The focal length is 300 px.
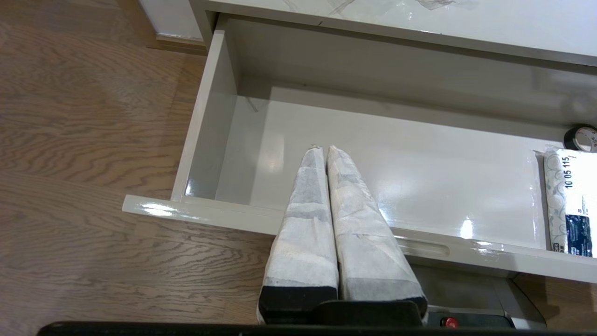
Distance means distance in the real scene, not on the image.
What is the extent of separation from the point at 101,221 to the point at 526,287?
1.12m

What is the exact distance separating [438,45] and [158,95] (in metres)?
0.89

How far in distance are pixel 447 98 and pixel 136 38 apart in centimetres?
104.6

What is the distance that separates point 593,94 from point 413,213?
321mm

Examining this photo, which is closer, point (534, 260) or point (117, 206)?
point (534, 260)

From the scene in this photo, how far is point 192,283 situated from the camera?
84.0 centimetres

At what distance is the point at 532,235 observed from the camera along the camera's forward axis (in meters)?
0.52

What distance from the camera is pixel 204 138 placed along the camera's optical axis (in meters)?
0.42

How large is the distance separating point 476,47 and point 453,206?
0.27m

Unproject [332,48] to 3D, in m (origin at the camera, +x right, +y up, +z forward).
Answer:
(0.053, 0.185, 0.451)

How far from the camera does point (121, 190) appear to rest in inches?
35.57

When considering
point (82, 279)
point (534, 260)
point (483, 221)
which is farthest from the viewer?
point (82, 279)

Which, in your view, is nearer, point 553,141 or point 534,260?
point 534,260

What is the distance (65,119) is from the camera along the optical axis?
972 mm

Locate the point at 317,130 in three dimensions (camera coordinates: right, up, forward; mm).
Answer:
(37, 78, 564)

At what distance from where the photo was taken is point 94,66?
1.03 m

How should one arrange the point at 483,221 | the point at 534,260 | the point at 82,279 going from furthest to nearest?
1. the point at 82,279
2. the point at 483,221
3. the point at 534,260

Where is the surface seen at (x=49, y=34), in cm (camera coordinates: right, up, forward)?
(-86.9, 48.9, 106.1)

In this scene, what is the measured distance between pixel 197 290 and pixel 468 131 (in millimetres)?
768

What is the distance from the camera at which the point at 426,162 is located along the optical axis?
55.2cm

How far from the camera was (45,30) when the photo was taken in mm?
1065

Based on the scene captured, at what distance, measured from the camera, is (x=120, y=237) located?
2.860ft

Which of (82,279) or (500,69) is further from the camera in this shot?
(82,279)
